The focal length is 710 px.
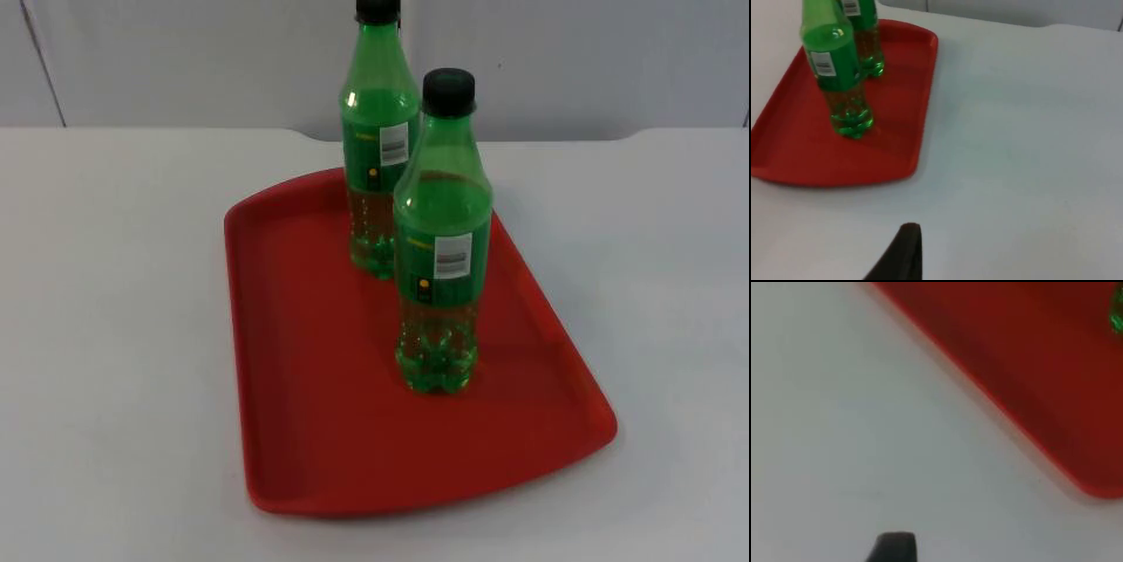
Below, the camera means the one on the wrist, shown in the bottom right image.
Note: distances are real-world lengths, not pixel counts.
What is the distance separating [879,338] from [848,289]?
62mm

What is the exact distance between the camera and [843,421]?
0.49 m

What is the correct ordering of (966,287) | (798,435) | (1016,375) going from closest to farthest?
(798,435) → (1016,375) → (966,287)

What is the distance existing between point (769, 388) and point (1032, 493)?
0.20 metres

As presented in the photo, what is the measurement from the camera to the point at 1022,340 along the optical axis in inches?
21.27

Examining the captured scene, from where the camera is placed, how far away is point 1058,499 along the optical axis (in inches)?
17.99

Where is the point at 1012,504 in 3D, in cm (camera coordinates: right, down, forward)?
(4.8, 5.2, 45.5)

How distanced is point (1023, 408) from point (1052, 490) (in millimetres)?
66

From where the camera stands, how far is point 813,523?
0.44 m

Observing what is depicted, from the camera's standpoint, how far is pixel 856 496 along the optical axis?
45.6 centimetres

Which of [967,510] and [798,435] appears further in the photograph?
[798,435]

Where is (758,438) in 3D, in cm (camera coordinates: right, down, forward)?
(-12.0, 1.1, 48.2)

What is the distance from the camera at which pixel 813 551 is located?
0.43 meters

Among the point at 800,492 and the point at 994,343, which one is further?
the point at 994,343

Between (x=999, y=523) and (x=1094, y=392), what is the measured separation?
13.0cm

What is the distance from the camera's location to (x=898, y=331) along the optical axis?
0.55 meters

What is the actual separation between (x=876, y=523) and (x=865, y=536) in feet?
0.04

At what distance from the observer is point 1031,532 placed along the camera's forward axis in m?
0.44

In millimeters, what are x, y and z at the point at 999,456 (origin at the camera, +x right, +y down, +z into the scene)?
(42, 23, 477)

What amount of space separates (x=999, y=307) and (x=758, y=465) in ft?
0.74

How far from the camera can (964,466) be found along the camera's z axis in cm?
47.1

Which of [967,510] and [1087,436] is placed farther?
[1087,436]

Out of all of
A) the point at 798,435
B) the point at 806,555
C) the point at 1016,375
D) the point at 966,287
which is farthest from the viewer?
the point at 966,287
